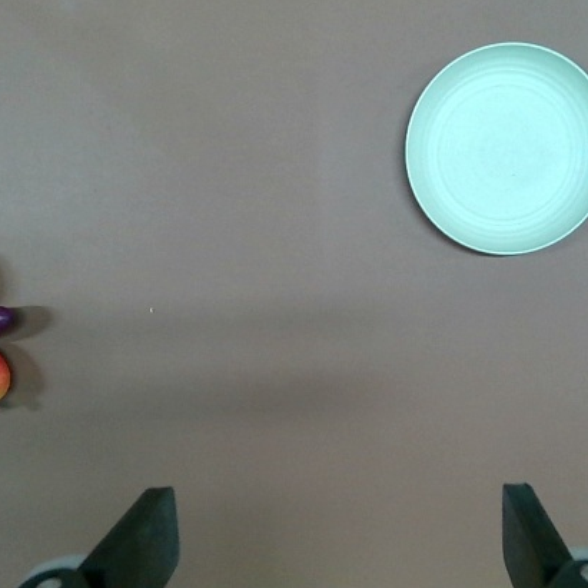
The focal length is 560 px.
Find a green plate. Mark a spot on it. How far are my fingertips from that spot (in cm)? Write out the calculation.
Where the fingertips would meet: pixel (340, 495), depth ≈ 16.4 cm
Green plate: pixel (510, 146), depth ≈ 61.3 cm
Forward = object depth - fingertip depth = 61.3 - 16.4 = 44.9 cm
Right of the fingertips ≈ 15.8 cm
Down from the fingertips ≈ -22.3 cm
Straight-line distance = √(forward² + right² + down²) = √(44.9² + 15.8² + (-22.3)²) = 52.6 cm
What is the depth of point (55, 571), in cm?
10.9
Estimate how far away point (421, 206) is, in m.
0.611
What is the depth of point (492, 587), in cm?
68.0
